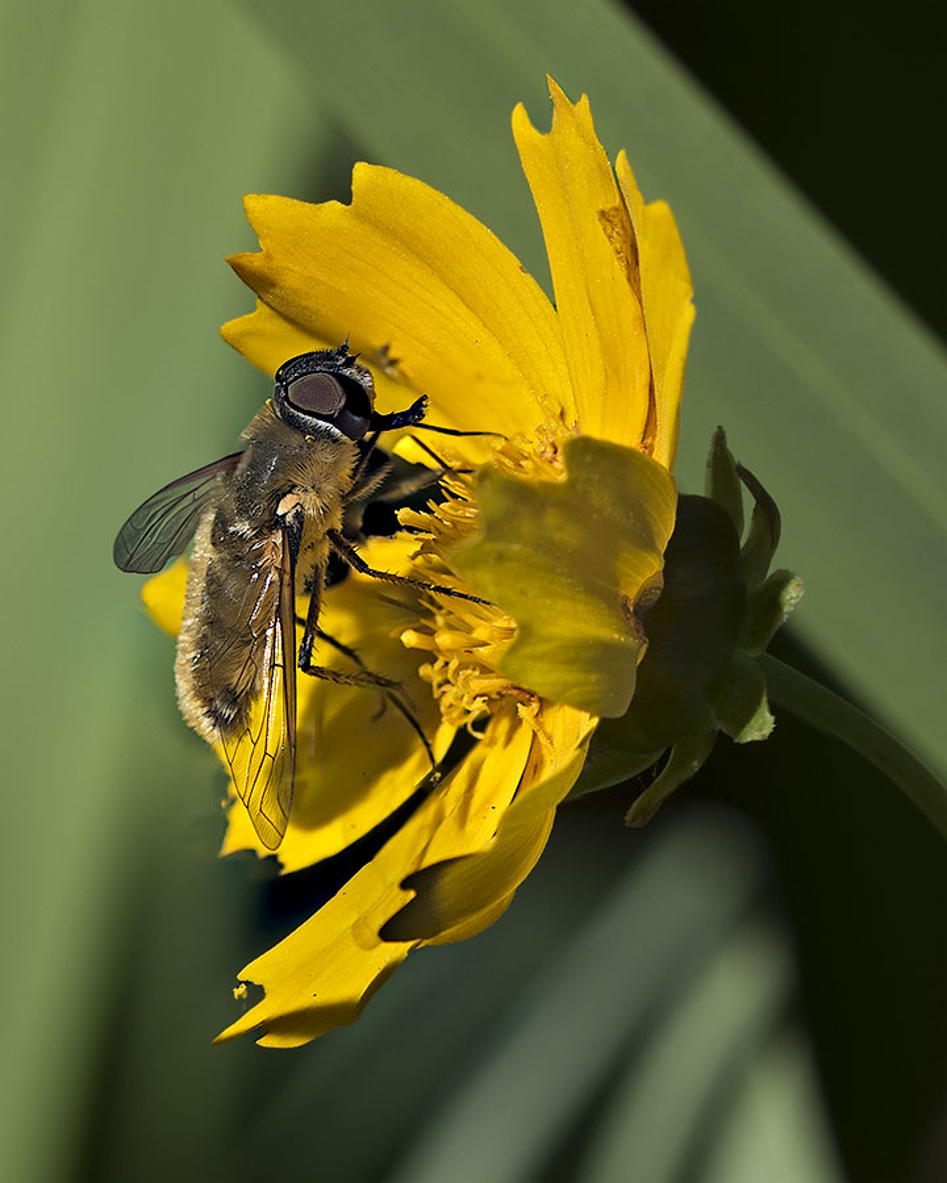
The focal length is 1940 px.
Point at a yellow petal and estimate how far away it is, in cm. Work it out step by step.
Location: (589, 268)
Edge pixels: (550, 79), (626, 442)
Apparent size = √((626 - 550)² + (442 - 79)²) = 371 px
Physical size ≈ 1.0 cm
Depth = focal length × physical size / apparent size = 1940 × 1.0 / 371 = 5.2 cm
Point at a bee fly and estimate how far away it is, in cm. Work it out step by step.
Location: (268, 567)
Edge pixels: (261, 839), (312, 354)
Apparent size = √((312 - 261)² + (839 - 354)²) = 488 px
Physical size ≈ 1.5 cm
Depth = focal length × physical size / apparent size = 1940 × 1.5 / 488 = 6.0 cm
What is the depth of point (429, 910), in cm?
4.7
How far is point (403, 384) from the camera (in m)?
0.063
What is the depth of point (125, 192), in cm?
7.9
